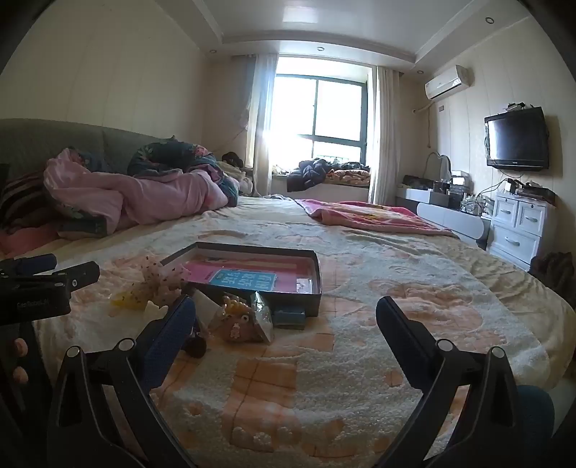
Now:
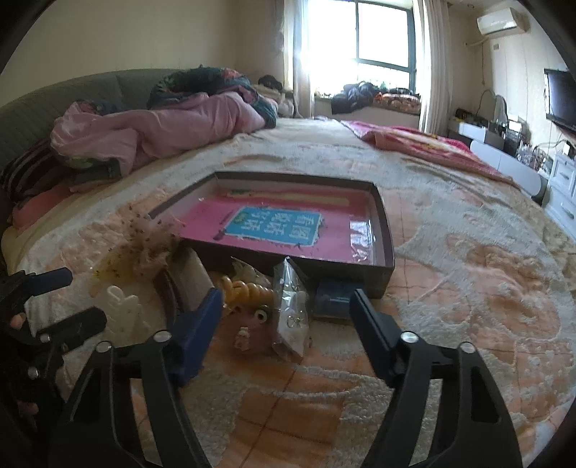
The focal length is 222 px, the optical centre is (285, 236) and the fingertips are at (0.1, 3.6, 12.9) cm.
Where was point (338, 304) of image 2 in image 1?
[289, 314]
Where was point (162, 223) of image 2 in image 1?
[175, 270]
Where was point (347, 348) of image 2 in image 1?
[295, 336]
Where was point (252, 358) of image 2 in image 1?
[240, 344]
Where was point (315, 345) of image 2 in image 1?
[276, 337]
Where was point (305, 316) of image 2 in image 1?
[270, 319]
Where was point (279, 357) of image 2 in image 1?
[256, 343]
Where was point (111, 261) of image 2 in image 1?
[133, 292]
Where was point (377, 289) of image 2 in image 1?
[313, 310]
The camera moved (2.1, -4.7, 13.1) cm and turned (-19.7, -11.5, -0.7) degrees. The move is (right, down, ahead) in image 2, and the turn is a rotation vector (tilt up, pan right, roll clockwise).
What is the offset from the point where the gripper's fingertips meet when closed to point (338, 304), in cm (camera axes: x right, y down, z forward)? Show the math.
In image 1: (289, 314)
Lens distortion: small
Without the rotation = (289, 314) rotated by (19.7, 11.5, 0.7) degrees = (333, 236)
Disparity in y = 236 - 304 = -68 px
Pixels from centre = 236 - 236 = 0 px
Depth = (focal length * move down - pixels from centre * move ahead) / disparity = (222 * (-4.7) - 0 * 13.1) / (-68) = (-1043.4 - 0) / (-68) = -1043.4 / (-68) = 15.3 cm
Right of the camera ≈ 3.9 cm
Down from the camera ≈ 4.9 cm
Offset = (right, down, depth) - fingertips = (3.9, 4.9, 15.3) - (0.1, 3.6, 12.9) = (3.8, 1.3, 2.4) cm
Is that point where the fingertips would close? no
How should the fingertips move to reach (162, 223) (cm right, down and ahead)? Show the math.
In image 1: (175, 270)
Lens distortion: significant, but it mostly cancels in the depth
Without the rotation = (175, 270) rotated by (19.7, 11.5, 0.7) degrees = (226, 192)
Disparity in x = 226 - 162 = 64 px
Pixels from centre = 226 - 285 = -59 px
Depth = (focal length * move right - pixels from centre * move ahead) / disparity = (222 * 2.1 - (-59) * 13.1) / 64 = (466.2 - (-772.9)) / 64 = 1239.1 / 64 = 19.4 cm
Right of the camera ≈ -12.1 cm
Down from the camera ≈ -1.3 cm
Offset = (right, down, depth) - fingertips = (-12.1, -1.3, 19.4) - (0.1, 3.6, 12.9) = (-12.2, -4.9, 6.5) cm
Is that point where the fingertips would close? no
